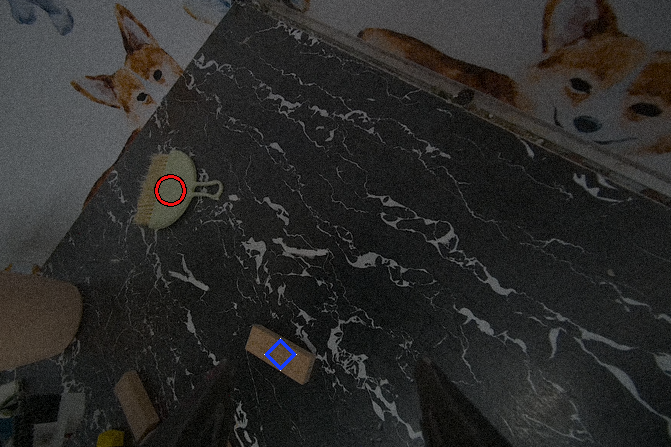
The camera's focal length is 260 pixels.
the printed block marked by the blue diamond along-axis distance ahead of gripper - 11.6 cm.
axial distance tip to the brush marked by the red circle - 30.6 cm.
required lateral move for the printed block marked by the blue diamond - Left.
